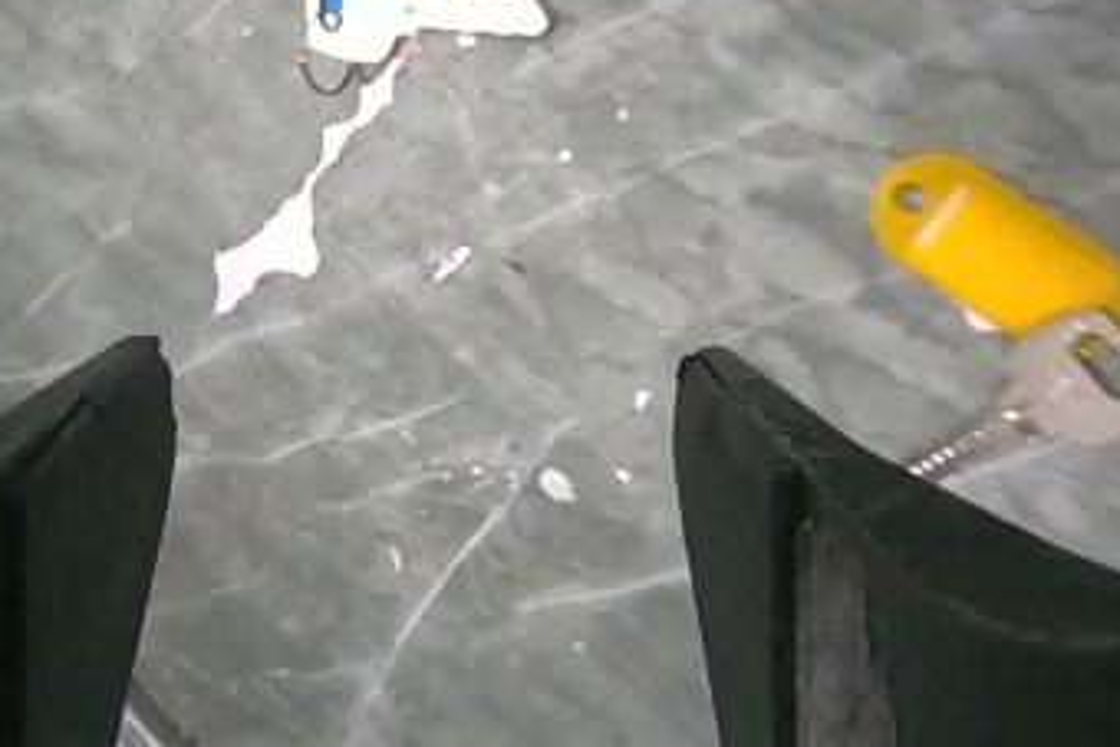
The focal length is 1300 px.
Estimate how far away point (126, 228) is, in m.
0.310
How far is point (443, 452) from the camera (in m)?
0.288
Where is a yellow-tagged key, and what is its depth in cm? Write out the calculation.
Pixel: (970, 235)
Endpoints: (885, 182), (1082, 307)
Size in pixels = √((1082 - 885)² + (307 - 182)²) = 233 px
Physical size ≈ 4.0 cm
Depth = focal length · physical size / size in pixels = 1300 · 4.0 / 233 = 22.3 cm
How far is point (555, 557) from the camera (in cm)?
28.2
